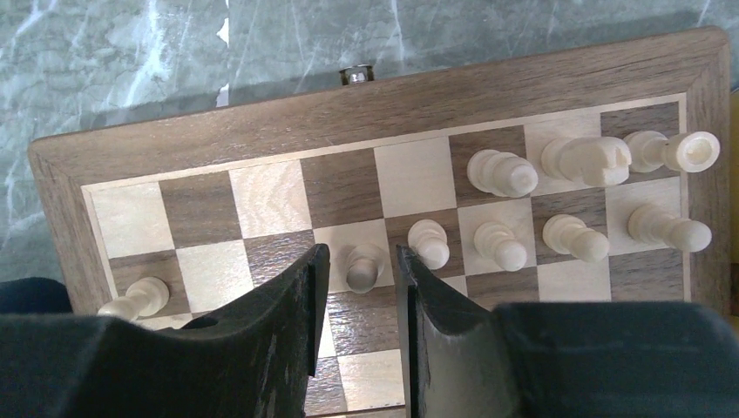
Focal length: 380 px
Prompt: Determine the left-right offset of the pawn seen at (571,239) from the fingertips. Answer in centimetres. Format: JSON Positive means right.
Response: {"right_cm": 7.9}

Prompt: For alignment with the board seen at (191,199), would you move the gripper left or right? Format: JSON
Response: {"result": "left"}

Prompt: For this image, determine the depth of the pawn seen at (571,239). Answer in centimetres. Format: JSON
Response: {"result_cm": 14.1}

